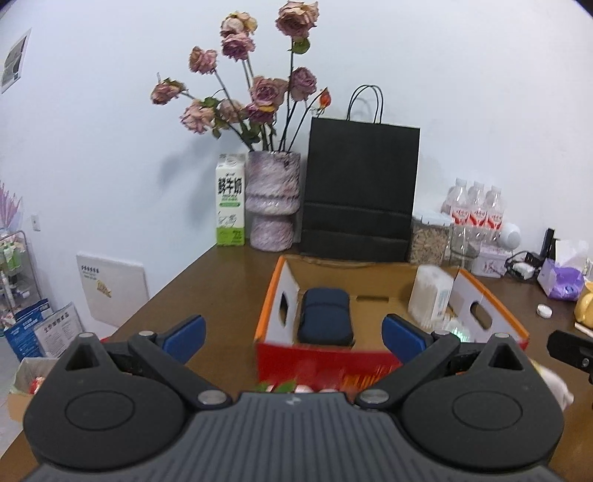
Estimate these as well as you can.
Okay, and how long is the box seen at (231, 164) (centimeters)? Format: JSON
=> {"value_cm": 23.7}
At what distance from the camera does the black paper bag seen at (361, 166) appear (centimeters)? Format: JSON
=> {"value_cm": 60.3}
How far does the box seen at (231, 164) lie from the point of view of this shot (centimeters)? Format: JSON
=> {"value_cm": 66.6}
